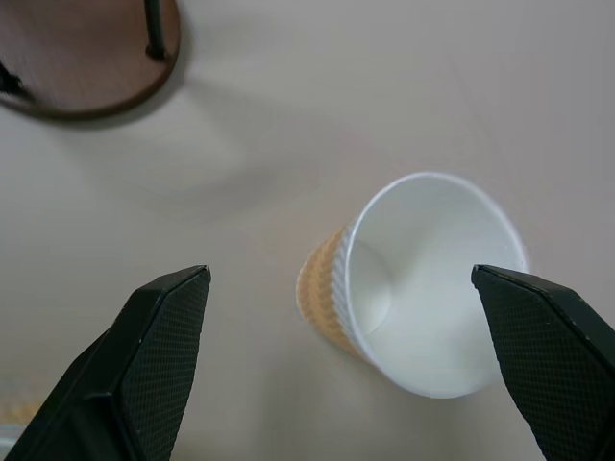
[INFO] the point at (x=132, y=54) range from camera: 19.2cm
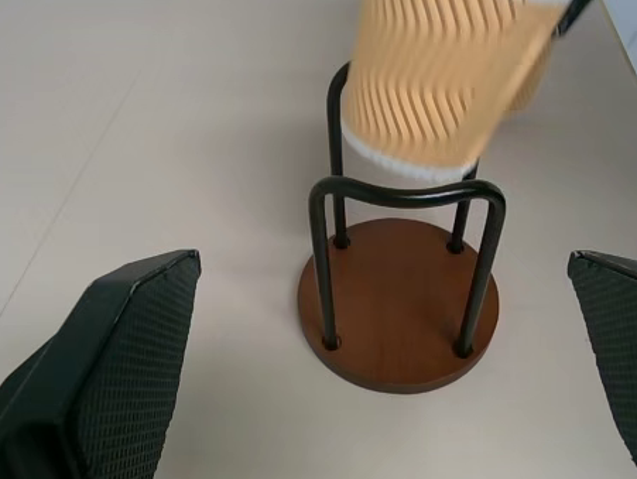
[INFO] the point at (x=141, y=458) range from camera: 7.7cm
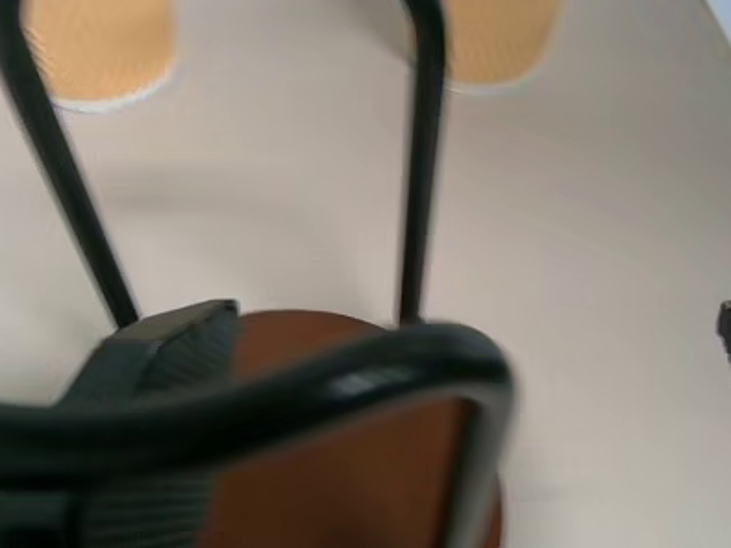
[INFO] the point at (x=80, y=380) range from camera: 7.4cm
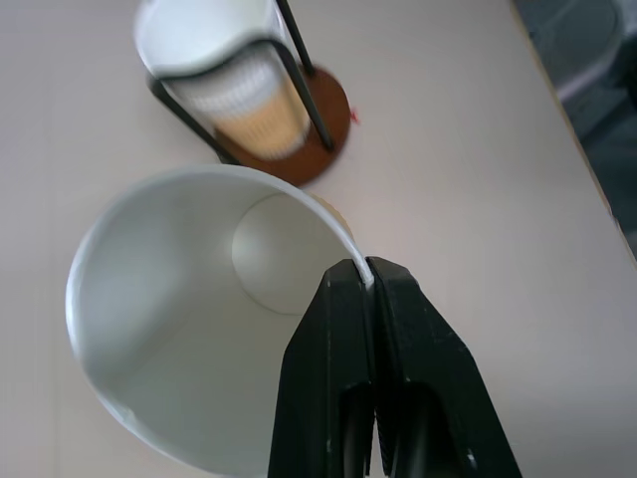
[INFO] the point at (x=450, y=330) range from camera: 6.8cm
